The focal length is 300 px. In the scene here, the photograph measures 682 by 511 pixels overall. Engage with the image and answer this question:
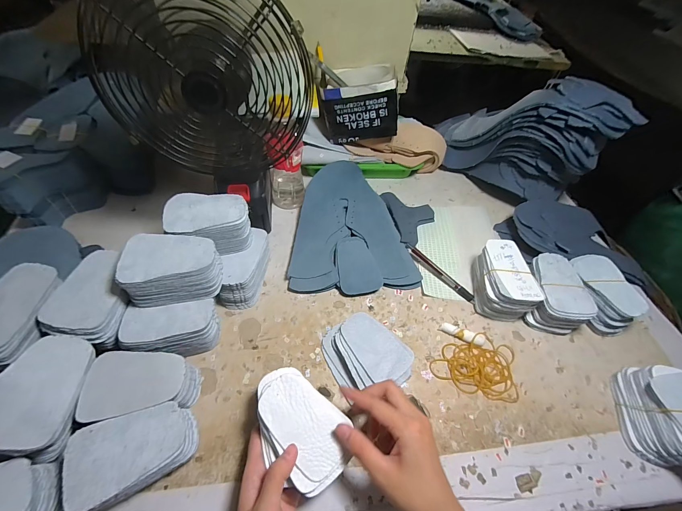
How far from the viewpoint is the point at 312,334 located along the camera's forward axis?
40.9cm

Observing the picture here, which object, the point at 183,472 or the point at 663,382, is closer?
the point at 183,472

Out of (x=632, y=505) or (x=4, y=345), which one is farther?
(x=632, y=505)

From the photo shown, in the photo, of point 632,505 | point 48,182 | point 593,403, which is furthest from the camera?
point 48,182

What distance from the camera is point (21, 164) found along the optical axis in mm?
421

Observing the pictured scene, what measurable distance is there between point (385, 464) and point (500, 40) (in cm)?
99.7

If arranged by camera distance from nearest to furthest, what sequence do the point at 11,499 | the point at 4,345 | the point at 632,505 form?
the point at 11,499
the point at 4,345
the point at 632,505

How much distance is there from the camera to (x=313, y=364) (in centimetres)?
38.5

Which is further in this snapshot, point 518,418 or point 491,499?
point 518,418

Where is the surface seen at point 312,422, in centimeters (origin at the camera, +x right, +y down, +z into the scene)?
(-2.8, 16.6, 29.6)

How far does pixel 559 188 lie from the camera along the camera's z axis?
22.04 inches

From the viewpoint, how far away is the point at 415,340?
0.416 meters

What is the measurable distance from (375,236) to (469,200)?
23.1 cm

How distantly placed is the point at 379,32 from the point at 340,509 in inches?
28.87

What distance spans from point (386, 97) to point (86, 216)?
54.7 centimetres

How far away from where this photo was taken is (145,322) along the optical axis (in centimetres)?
34.0

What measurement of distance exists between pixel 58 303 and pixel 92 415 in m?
0.123

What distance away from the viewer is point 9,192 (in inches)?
15.83

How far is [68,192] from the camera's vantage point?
1.554 ft

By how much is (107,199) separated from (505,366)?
695 mm

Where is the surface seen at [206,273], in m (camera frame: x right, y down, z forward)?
(-0.151, 0.020, 0.334)

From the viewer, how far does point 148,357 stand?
32.0 cm

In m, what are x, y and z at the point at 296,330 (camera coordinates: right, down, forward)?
(-0.061, 0.104, 0.410)
